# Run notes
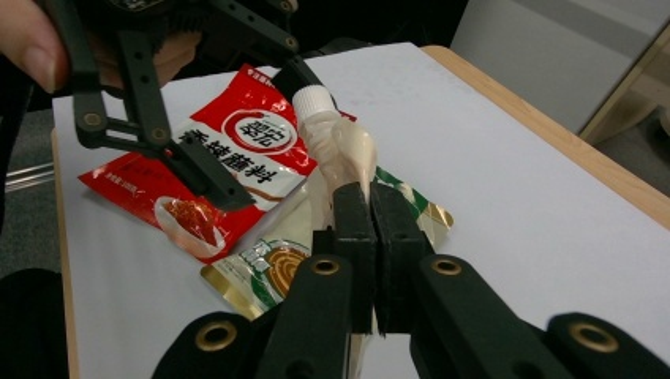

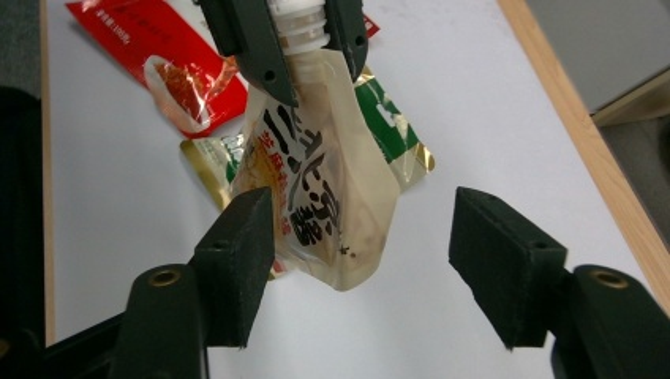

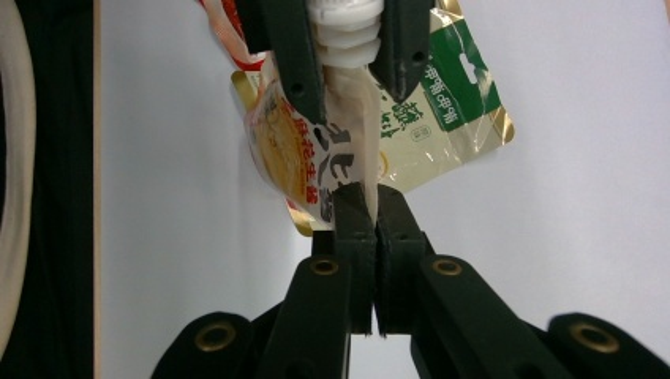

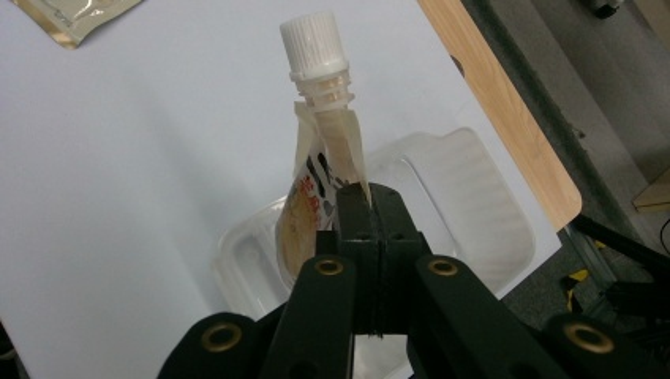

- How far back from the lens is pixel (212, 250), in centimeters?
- Approx. 29.9 centimetres.
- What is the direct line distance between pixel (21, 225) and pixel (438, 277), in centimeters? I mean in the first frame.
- Approx. 126.9 centimetres.
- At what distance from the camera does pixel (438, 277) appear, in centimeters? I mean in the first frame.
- Approx. 6.4 centimetres.
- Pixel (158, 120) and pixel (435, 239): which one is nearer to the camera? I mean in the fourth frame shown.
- Pixel (158, 120).
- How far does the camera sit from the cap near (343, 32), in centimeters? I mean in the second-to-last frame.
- Approx. 7.4 centimetres.
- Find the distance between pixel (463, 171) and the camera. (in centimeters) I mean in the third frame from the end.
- Approx. 33.2 centimetres.
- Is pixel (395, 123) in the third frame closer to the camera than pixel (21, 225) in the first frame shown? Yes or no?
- Yes.
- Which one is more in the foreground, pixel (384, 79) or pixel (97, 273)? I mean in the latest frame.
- Pixel (97, 273).
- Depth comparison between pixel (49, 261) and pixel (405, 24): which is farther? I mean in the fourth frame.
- Pixel (405, 24).
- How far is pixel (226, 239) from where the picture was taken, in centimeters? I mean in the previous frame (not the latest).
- Approx. 22.4 centimetres.
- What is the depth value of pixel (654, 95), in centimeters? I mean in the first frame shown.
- Approx. 110.1 centimetres.
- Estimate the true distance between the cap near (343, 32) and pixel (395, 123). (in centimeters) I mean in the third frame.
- Approx. 18.4 centimetres.
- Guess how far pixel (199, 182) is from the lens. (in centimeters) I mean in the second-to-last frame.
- Approx. 22.6 centimetres.
